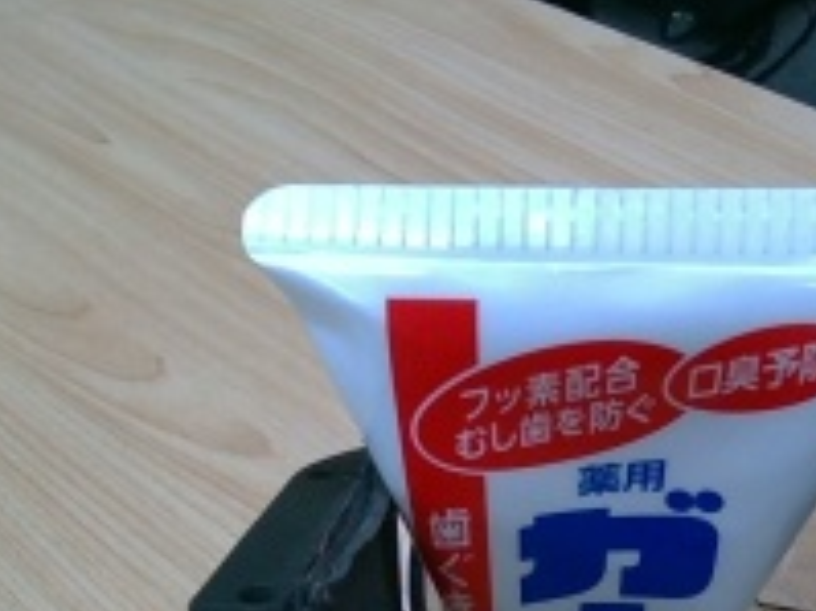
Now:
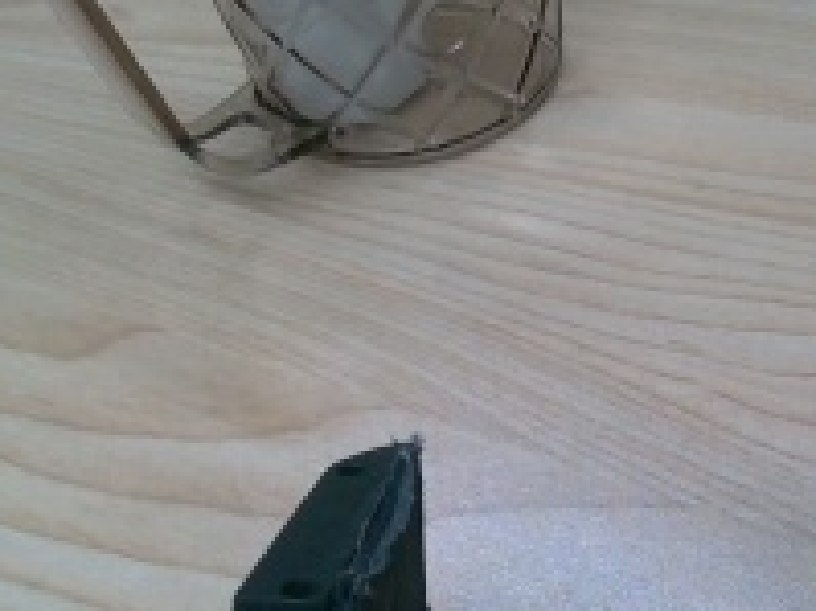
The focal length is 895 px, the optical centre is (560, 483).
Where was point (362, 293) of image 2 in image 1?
out of view
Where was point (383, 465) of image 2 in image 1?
on the gripper
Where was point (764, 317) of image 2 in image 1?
out of view
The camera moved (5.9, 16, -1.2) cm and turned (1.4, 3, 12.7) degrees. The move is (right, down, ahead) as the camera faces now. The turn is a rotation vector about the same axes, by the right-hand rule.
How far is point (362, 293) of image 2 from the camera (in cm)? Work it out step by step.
Same point in image 1: out of view, so can't triangulate
Estimated depth: about 17.0 cm
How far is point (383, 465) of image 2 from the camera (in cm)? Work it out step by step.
Same point in image 1: it moves with the camera, so can't triangulate
Estimated depth: about 9.7 cm
